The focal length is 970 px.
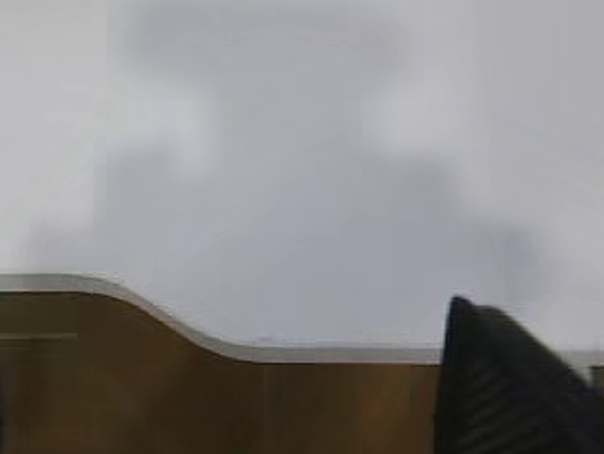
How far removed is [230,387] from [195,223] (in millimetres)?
840

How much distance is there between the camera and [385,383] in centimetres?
114.2

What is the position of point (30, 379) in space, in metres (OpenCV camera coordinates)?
(-0.324, 0.182, 1.152)

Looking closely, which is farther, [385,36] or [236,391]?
[236,391]

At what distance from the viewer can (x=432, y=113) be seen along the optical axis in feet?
1.129

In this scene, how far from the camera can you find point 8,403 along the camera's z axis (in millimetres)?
1141

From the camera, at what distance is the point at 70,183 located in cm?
33.5

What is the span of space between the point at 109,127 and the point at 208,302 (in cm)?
7.7

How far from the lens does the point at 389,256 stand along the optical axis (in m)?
0.322

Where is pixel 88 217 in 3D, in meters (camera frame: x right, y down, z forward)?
(-0.073, -0.003, 0.329)

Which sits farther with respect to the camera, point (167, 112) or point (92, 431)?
point (92, 431)

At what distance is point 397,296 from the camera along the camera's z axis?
316 millimetres

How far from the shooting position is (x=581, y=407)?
0.316ft

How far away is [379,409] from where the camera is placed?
113.1 cm

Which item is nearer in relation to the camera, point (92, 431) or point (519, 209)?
point (519, 209)

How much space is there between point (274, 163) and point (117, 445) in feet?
2.806

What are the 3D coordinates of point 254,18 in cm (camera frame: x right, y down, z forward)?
(-1.8, -7.9, 36.2)

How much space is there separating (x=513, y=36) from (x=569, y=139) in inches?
1.79

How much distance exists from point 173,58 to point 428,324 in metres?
0.135

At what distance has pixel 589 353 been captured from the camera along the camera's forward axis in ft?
1.016

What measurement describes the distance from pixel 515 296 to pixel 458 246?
0.077 feet
